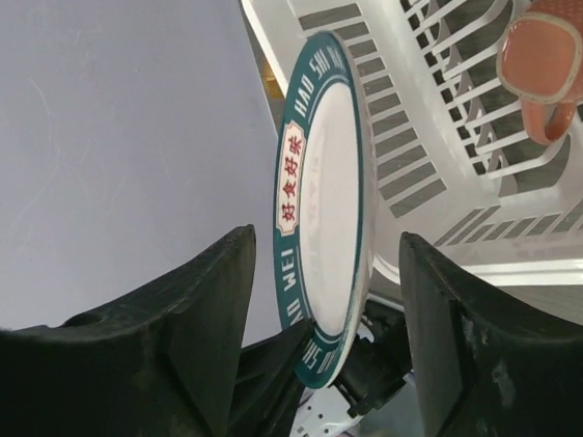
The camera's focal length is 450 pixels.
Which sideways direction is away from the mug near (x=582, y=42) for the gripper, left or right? left
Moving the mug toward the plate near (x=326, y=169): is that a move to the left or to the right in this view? left
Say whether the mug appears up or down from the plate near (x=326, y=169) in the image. up
